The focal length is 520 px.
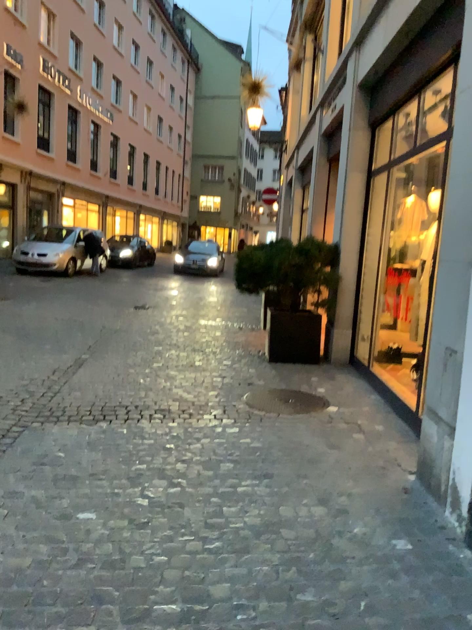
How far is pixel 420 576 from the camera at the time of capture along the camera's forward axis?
2.12 m

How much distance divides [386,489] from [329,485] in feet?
1.02

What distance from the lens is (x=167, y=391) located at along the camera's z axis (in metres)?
4.60

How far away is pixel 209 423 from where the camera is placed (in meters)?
3.86

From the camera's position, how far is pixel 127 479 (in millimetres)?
2875

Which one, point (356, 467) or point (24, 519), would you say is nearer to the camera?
point (24, 519)

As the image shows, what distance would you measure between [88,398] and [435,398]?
2723mm

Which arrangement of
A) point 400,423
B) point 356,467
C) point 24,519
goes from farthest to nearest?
point 400,423, point 356,467, point 24,519

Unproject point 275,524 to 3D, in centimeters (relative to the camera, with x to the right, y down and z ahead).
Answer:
(19, 102, 247)

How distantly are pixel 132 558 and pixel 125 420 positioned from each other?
1.74m

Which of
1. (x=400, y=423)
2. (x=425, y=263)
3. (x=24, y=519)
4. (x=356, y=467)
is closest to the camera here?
(x=24, y=519)

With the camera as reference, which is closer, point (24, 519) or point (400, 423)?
point (24, 519)

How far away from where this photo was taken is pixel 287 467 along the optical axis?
3.13 meters

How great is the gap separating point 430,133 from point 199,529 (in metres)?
3.25

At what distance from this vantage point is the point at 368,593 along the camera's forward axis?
2.00m

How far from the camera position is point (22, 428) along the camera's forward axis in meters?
3.62

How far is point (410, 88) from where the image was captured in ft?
14.5

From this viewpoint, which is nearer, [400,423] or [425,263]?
[425,263]

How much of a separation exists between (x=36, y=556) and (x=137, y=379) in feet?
9.22

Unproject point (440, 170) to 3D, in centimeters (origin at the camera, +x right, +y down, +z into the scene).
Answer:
(145, -98, 370)

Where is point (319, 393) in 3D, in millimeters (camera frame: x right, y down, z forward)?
(759, 768, 4691)

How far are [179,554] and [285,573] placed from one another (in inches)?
17.7

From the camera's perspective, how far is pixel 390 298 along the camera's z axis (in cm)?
478
